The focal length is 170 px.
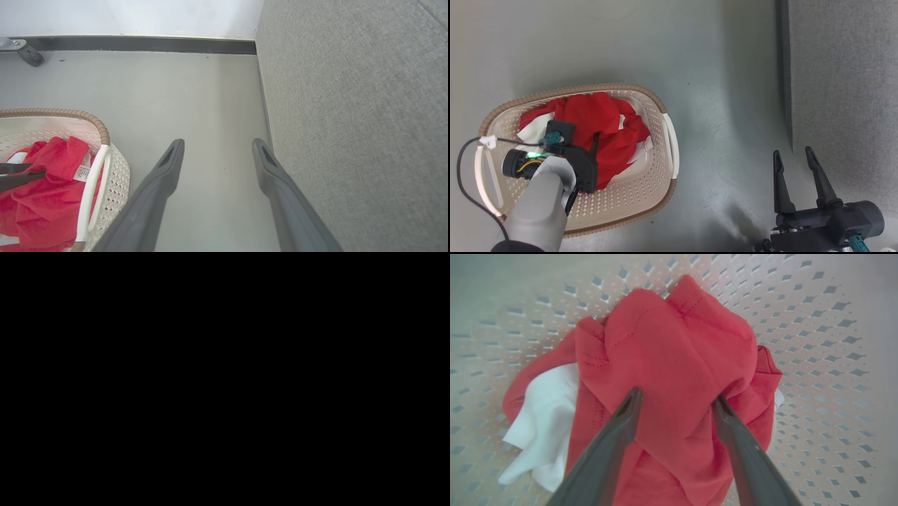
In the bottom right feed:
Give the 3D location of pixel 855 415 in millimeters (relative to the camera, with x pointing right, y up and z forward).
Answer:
(137, -20, 119)

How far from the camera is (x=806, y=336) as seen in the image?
0.13 m

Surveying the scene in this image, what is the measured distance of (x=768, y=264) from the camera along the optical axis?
0.11m

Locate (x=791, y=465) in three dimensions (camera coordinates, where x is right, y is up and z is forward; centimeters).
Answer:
(11.5, -7.6, 16.0)

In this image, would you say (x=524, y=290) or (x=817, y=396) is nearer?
(x=524, y=290)

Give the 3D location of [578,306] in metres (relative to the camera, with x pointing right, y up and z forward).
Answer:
(-0.059, 0.051, 0.102)

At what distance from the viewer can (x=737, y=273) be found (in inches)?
4.60

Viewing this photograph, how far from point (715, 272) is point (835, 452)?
17.3cm

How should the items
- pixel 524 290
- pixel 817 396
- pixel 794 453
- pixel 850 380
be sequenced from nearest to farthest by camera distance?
pixel 524 290, pixel 850 380, pixel 817 396, pixel 794 453

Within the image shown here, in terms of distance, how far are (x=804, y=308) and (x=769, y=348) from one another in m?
0.05

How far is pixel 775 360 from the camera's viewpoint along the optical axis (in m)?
0.16

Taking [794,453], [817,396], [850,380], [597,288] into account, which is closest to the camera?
[597,288]

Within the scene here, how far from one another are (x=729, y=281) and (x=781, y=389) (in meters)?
0.12

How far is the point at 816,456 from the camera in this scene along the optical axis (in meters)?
0.15

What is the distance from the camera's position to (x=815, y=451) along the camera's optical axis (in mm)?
147

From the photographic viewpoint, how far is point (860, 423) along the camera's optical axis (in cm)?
11.7

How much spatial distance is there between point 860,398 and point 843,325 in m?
0.05

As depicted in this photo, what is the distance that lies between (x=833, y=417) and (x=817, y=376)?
0.04m

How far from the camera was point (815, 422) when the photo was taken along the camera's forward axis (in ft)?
0.48

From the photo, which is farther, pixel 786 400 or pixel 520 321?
pixel 786 400

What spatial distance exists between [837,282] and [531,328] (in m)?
0.19

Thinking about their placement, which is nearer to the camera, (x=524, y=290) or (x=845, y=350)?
(x=524, y=290)

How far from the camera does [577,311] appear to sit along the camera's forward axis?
0.10 metres
